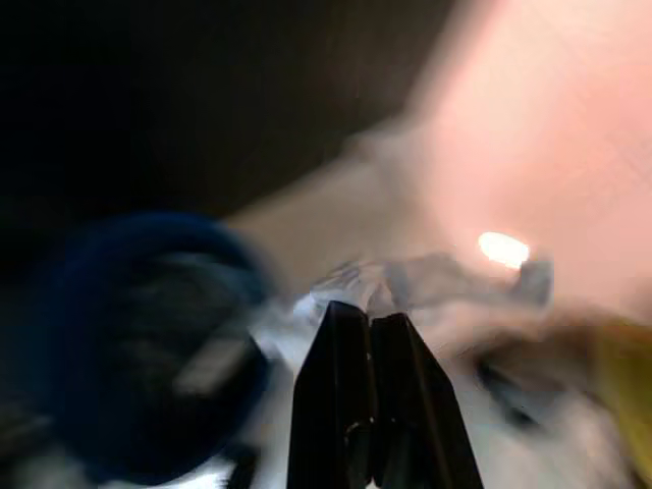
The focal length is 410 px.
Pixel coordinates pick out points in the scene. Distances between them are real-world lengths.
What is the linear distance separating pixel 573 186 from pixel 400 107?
37.1 centimetres

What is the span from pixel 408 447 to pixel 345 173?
2.711 feet

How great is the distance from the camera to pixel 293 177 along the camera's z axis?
820 millimetres

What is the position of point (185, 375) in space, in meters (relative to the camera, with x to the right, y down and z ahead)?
(-0.192, 0.188, 0.568)

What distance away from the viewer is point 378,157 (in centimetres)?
89.2

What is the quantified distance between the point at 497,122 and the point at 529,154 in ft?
0.284

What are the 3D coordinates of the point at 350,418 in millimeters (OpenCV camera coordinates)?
(4, 29, 67)

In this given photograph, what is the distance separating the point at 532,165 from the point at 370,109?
0.334 m

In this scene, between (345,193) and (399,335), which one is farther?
(345,193)

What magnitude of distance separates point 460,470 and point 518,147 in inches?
33.39

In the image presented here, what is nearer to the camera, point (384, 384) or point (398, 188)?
point (384, 384)

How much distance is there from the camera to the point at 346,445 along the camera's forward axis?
66mm

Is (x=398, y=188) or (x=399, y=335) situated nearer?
(x=399, y=335)

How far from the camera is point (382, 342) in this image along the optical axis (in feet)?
0.270

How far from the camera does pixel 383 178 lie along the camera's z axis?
2.883 ft

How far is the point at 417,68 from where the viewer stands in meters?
0.793

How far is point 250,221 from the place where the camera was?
0.833m

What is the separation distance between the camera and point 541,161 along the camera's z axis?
80.4cm

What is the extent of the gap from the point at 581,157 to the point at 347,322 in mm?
884

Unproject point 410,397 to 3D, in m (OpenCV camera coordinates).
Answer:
(0.014, 0.027, 0.071)

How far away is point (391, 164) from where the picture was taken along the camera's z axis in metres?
0.890
